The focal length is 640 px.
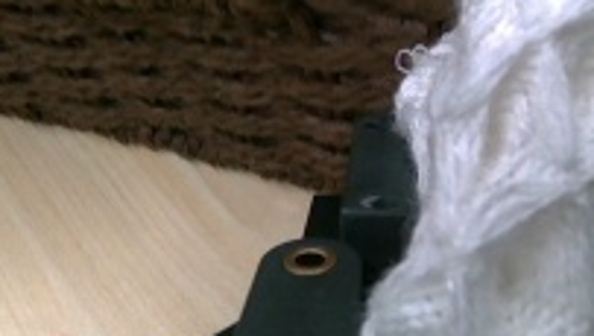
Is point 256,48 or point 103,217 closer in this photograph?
point 256,48

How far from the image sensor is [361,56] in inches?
5.00

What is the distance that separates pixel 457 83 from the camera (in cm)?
6.5

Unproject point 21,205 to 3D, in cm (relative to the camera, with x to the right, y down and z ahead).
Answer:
(-7.5, 1.0, 19.1)

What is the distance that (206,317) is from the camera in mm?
162

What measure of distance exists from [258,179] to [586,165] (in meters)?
0.13

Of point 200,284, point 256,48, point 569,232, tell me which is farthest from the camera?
point 200,284

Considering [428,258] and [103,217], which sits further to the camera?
[103,217]

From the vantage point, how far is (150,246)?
0.577ft

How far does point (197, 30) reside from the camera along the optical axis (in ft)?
0.45

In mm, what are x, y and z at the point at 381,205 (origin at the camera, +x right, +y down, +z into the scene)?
(12, 5, 87)

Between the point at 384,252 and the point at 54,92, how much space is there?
0.13 metres

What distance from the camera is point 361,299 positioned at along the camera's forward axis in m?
0.07

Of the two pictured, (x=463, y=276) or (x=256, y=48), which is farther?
(x=256, y=48)

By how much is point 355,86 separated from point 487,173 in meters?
0.08

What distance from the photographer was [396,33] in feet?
0.39

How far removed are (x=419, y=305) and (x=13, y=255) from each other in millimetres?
147

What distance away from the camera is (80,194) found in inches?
7.47

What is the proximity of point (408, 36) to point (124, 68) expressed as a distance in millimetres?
81

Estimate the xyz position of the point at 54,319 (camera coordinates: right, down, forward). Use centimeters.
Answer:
(-5.8, 3.6, 16.8)

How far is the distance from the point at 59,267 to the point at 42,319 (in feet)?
0.05

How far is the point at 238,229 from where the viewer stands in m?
0.17

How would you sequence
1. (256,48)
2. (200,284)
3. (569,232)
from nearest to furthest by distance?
(569,232)
(256,48)
(200,284)
